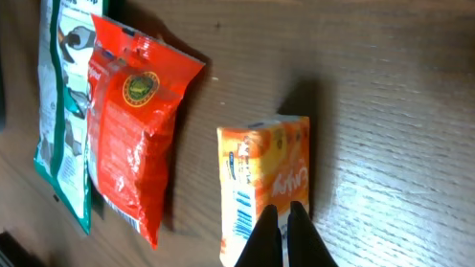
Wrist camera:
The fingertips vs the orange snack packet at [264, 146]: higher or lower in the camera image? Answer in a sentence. The fingertips are lower in the camera image.
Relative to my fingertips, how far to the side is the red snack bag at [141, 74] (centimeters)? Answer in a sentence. Centering the tool tip on the red snack bag at [141, 74] calls for a sideways translation of 9.9 cm to the left.
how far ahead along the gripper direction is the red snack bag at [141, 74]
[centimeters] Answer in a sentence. The remaining forward travel before the fingers are even with the red snack bag at [141, 74] is 14.5 cm.
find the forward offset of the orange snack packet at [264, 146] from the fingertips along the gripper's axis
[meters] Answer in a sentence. The approach depth from the fingertips to the orange snack packet at [264, 146] is about 0.052 m.
